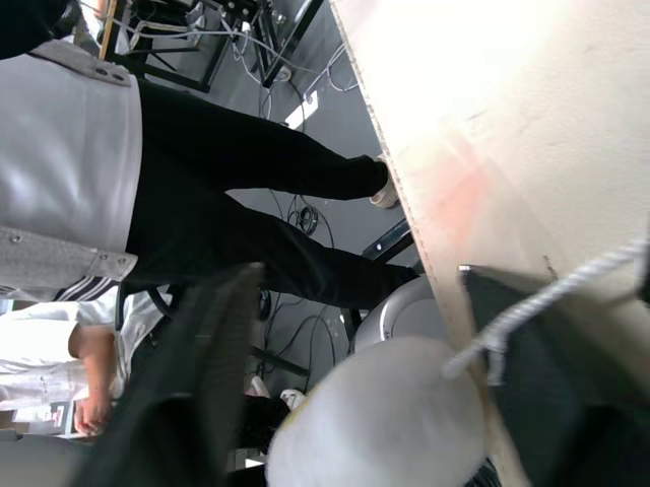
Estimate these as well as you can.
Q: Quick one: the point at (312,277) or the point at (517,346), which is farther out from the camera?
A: The point at (312,277)
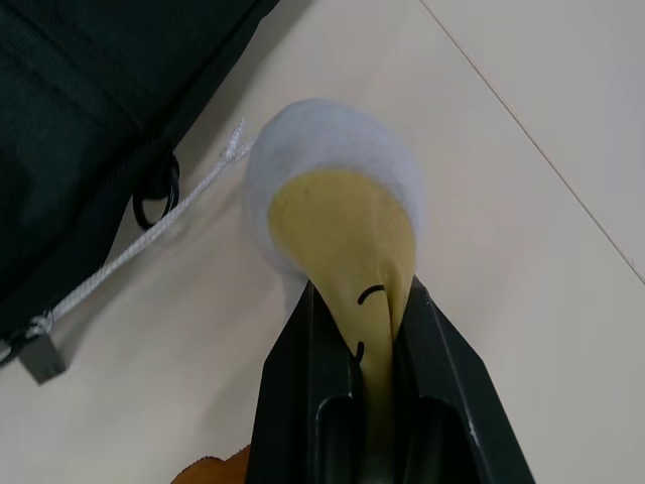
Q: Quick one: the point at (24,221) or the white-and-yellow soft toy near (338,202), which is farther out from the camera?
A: The point at (24,221)
